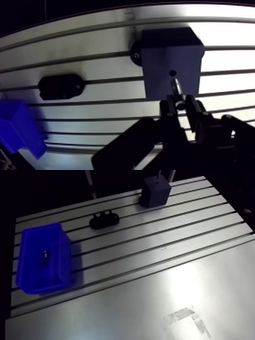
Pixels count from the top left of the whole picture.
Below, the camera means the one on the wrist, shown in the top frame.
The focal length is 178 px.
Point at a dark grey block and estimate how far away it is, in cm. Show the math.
Pixel: (170, 51)
Edges: (142, 65), (200, 61)
Size in the image = √((200 − 142)² + (65 − 61)²) = 58 px
Real size ≈ 7.2 cm
Distance = focal length × real size ÷ size in the image = 178 × 7.2 ÷ 58 = 22.1 cm
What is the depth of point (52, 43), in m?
0.268
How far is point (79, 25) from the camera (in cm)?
25.2
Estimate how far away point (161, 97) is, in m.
0.246
